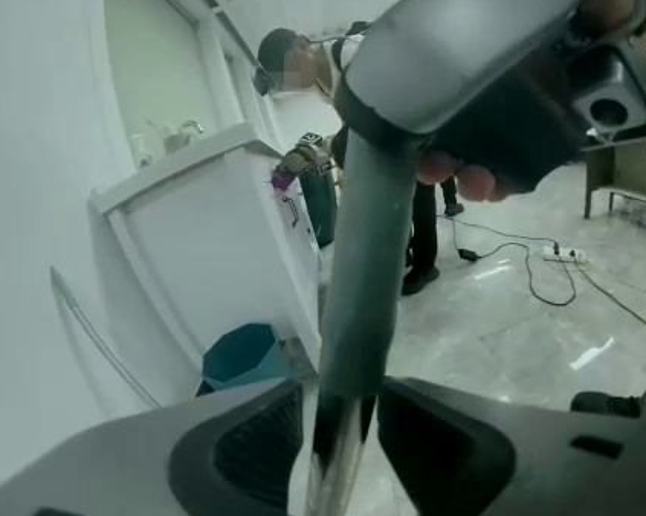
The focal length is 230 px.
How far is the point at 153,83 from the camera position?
1083mm

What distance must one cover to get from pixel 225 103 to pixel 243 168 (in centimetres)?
227.4

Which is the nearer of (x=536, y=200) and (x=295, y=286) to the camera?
(x=295, y=286)

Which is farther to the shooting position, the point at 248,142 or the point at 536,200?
the point at 536,200

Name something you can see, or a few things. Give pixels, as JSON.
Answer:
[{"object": "handle", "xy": [356, 269]}]

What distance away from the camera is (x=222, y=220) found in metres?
0.591

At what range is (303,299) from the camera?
0.708 meters

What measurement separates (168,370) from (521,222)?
226.3 cm

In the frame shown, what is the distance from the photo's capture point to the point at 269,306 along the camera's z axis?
0.690 meters

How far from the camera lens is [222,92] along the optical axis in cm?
204.7

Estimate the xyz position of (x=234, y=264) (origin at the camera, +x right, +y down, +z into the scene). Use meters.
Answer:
(-0.253, 0.019, 0.640)

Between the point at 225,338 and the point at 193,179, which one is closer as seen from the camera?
the point at 193,179

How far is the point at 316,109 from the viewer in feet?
14.494

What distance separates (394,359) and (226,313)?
59.2 centimetres

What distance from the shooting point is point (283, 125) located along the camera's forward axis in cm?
453.5

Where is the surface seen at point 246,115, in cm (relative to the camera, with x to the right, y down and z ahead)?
(-119.3, -218.8, 316.0)

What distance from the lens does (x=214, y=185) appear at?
0.556 meters

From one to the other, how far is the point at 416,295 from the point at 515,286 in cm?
47.8
